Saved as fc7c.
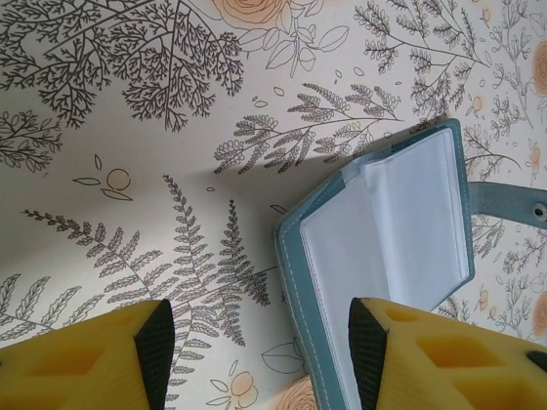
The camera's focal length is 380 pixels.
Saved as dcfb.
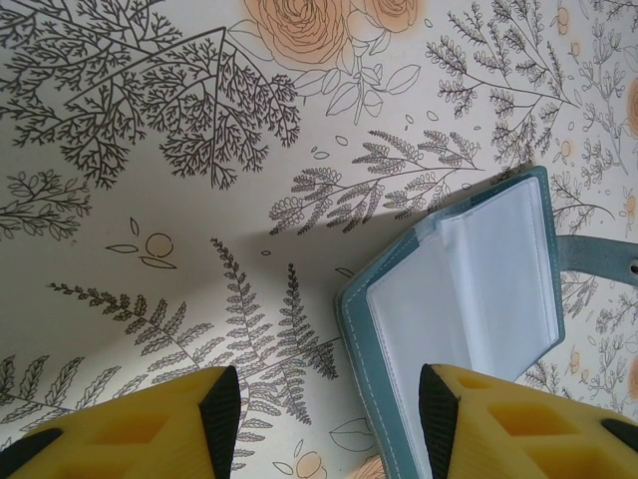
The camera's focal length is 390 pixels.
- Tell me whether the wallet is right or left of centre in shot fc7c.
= right
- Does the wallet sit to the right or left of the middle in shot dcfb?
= right
